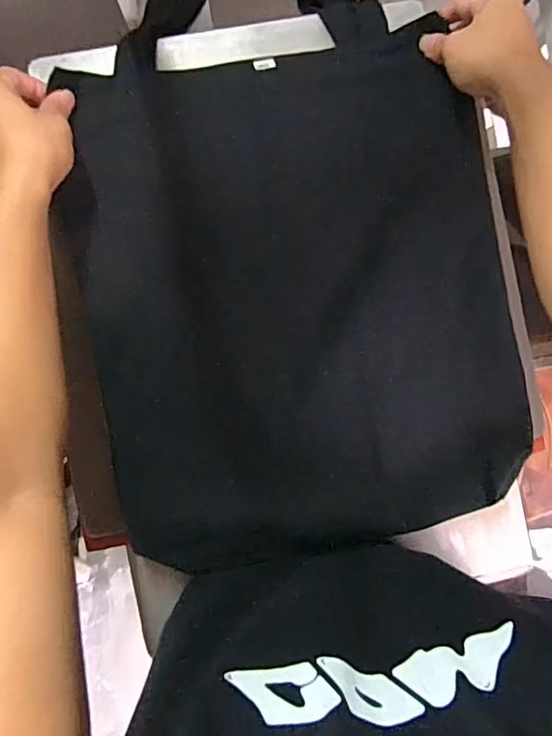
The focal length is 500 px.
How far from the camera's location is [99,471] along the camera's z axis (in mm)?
475

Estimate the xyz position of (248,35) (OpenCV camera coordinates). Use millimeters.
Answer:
(-27, -342, 510)

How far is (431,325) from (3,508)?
37.9cm

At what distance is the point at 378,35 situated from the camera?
486mm

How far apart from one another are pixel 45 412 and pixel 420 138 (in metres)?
0.41

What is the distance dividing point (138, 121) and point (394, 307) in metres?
0.30

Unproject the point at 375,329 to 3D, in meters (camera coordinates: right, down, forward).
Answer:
(0.097, -0.038, 0.484)

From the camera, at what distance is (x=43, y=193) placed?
0.39m

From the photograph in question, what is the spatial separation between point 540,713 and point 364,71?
0.51m

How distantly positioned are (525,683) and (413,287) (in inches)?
13.38

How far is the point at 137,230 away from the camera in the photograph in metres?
0.47

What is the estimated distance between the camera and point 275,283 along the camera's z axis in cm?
48.9

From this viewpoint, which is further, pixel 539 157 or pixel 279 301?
pixel 279 301

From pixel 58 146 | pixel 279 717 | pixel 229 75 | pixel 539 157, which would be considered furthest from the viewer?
pixel 229 75

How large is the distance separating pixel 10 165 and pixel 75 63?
6.86 inches

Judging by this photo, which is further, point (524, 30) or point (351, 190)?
point (351, 190)

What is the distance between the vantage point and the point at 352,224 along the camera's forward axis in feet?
1.57

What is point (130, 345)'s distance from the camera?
0.48 meters

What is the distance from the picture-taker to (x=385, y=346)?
0.48 meters

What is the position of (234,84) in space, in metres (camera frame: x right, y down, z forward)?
(-0.039, -0.272, 0.476)

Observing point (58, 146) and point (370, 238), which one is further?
point (370, 238)

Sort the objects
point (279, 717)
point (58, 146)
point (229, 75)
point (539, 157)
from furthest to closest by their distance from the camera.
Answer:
1. point (229, 75)
2. point (58, 146)
3. point (539, 157)
4. point (279, 717)

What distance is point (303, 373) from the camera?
490 millimetres
